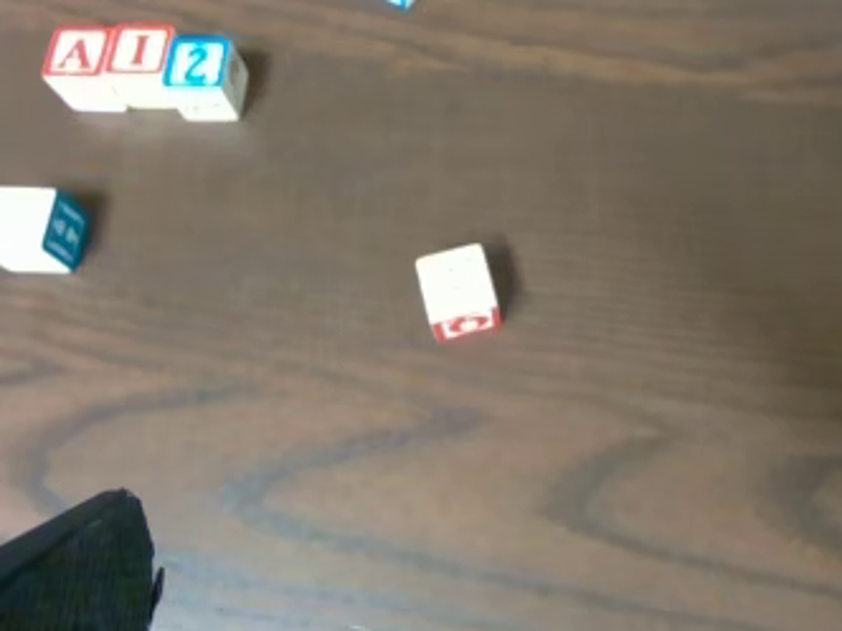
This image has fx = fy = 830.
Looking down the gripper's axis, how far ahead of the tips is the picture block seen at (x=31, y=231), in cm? 26.3 cm ahead.
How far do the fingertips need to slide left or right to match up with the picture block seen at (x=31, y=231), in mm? It's 230 mm left.
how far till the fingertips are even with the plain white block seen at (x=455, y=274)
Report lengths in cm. About 24.9 cm along the axis.
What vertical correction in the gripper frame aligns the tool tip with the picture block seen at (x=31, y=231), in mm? It's 73 mm down.
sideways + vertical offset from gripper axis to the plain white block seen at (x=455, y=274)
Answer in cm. You'd move 3.9 cm left and 8.7 cm down.
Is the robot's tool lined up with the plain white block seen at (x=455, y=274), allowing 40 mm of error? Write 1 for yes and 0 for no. 0
